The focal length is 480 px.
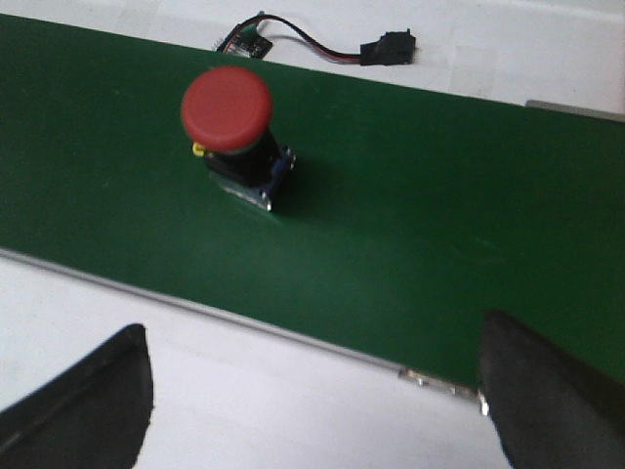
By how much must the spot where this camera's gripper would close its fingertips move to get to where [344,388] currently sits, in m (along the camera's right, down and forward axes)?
(0.018, 0.069, 0.179)

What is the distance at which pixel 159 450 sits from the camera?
295 mm

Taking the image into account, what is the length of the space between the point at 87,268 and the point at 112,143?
0.076 m

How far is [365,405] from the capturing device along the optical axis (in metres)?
0.291

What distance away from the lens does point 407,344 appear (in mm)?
232

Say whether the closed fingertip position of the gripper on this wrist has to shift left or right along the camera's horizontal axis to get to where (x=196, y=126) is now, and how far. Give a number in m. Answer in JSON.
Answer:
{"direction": "left", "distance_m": 0.046}

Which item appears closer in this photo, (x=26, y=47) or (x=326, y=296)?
(x=326, y=296)

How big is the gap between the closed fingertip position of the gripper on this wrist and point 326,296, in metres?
0.128

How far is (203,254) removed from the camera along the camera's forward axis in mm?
258

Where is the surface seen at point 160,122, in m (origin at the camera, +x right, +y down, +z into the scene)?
(-0.089, -0.060, 0.288)

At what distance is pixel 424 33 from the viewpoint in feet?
1.220

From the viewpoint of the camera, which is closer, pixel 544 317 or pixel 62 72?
pixel 544 317

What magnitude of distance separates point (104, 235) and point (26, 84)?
0.123 meters

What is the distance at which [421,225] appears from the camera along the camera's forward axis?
0.251 m

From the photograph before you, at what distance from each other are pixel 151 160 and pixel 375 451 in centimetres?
21.3

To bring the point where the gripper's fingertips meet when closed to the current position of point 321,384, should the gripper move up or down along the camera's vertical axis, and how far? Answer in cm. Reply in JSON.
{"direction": "down", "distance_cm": 6.7}

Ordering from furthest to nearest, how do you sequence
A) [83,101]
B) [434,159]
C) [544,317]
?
1. [83,101]
2. [434,159]
3. [544,317]

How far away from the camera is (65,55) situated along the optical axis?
1.024 feet

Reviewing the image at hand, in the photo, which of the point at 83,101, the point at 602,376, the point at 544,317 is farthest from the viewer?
the point at 83,101

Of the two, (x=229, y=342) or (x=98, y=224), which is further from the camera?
(x=229, y=342)

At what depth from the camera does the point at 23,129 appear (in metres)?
0.298

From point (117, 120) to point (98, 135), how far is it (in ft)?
0.047

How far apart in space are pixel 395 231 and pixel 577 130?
0.112m

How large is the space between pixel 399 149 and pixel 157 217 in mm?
140

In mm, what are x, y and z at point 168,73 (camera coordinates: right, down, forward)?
(-87, -92, 298)

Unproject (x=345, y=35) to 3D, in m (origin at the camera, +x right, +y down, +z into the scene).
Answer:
(0.028, -0.146, 0.378)

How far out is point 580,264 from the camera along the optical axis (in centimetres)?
23.5
